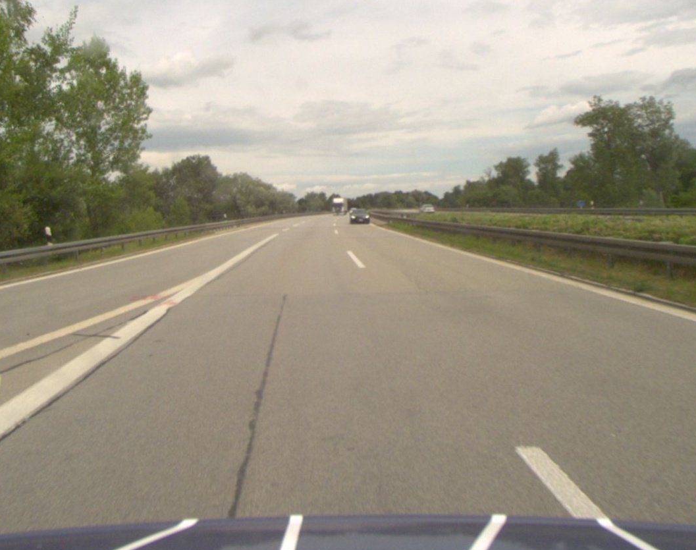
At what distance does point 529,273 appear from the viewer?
14028 millimetres

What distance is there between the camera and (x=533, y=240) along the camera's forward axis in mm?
15827

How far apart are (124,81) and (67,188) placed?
458 inches

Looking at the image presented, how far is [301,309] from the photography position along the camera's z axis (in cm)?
984

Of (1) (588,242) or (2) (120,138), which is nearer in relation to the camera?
(1) (588,242)

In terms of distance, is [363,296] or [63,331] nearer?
[63,331]

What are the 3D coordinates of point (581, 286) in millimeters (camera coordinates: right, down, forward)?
(4311, 170, 11821)

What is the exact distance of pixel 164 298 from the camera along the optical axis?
11.2m

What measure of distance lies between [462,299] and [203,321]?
442 centimetres

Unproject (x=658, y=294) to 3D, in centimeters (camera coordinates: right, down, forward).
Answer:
(484, 25, 1007)

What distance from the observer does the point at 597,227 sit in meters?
14.1

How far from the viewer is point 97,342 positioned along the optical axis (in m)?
7.64

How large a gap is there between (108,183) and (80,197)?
16.3 feet

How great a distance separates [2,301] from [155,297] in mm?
3411

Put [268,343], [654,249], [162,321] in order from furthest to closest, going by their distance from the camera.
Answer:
1. [654,249]
2. [162,321]
3. [268,343]

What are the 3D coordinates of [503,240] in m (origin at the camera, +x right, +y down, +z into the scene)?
(5.02, -1.23, 20.49)

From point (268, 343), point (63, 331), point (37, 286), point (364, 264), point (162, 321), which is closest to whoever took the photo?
point (268, 343)

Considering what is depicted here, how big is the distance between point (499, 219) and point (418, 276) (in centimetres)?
863

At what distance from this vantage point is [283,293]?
1175cm

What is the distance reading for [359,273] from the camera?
14.4 meters

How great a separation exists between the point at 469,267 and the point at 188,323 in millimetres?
8521

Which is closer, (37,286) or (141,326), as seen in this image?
(141,326)

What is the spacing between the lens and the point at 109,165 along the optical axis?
30.8 m
